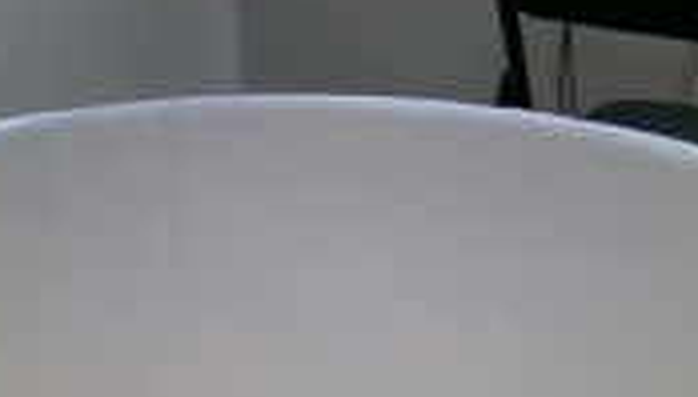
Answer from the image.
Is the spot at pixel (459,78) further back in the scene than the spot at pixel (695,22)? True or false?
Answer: true
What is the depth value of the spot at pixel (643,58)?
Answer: 4.8 feet
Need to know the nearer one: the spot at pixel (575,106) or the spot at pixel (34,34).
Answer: the spot at pixel (34,34)
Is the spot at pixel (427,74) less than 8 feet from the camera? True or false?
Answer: true
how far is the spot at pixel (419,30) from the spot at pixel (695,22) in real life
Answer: 2.2 feet
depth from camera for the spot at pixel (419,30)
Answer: 5.1 feet
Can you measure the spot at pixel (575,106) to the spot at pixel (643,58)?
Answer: 0.4 feet
